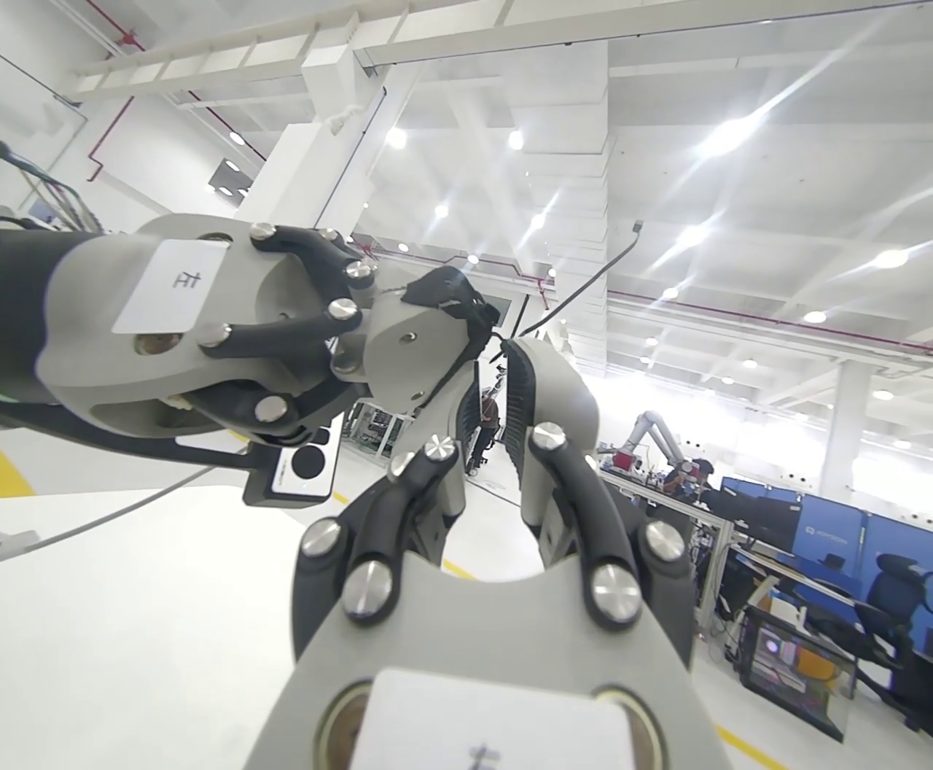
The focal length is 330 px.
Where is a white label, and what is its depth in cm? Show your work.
Location: (423, 720)
Edge pixels: (364, 719), (626, 719)
Span in the image = 626 - 364 = 262 px
Actual span ≈ 3.7 cm
Depth = focal length * actual span / span in the image = 330 * 3.7 / 262 = 4.7 cm
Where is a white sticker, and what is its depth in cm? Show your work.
Location: (170, 295)
Edge pixels: (143, 273), (202, 306)
Span in the image = sqrt((202 - 143)^2 + (306 - 273)^2) = 68 px
Actual span ≈ 2.2 cm
Depth = focal length * actual span / span in the image = 330 * 2.2 / 68 = 10.7 cm
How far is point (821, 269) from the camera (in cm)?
378.4
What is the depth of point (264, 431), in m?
0.115
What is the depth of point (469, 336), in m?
0.150
